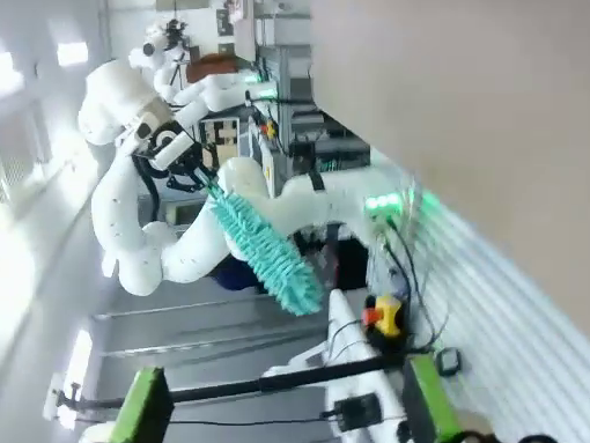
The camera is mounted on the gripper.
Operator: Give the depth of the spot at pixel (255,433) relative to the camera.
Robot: 2957 millimetres
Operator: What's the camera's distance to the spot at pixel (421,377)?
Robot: 123 millimetres
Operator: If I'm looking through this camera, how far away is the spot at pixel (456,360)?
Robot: 724 millimetres
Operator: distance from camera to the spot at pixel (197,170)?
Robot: 815 millimetres
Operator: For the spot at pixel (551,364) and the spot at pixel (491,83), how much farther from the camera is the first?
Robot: 106 millimetres
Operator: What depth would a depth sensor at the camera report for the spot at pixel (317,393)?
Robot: 3360 millimetres
